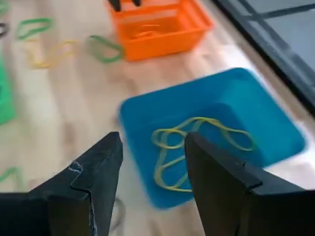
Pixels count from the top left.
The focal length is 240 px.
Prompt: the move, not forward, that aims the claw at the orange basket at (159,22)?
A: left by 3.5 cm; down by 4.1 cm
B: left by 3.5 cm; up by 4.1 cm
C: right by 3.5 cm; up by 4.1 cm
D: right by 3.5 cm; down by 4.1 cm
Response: C

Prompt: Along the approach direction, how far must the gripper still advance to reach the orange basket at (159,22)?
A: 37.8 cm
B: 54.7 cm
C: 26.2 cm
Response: A

